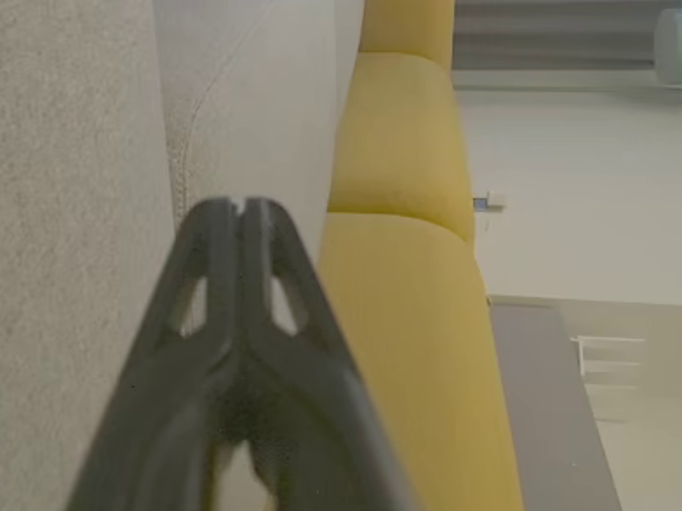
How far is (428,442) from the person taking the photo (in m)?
1.201

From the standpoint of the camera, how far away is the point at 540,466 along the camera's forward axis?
1626 millimetres

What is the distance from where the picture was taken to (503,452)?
1258mm

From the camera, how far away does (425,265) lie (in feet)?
5.352

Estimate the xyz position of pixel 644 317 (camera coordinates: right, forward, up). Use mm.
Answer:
(700, 2115, -137)

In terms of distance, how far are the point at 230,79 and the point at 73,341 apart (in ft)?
1.655

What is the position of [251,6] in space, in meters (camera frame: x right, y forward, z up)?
(-0.097, 0.903, 0.273)

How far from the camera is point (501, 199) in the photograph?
2614 millimetres

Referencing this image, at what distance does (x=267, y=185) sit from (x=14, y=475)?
0.604 m

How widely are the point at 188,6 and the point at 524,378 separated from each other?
1265mm

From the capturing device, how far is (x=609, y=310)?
2.112 meters

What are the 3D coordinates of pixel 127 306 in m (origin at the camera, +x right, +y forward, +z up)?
(-0.081, 0.322, -0.020)

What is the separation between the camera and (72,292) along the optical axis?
26.4cm

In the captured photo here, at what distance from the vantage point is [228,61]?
29.44 inches

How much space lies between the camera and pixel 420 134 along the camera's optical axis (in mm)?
2174

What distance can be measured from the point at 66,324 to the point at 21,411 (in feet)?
0.121
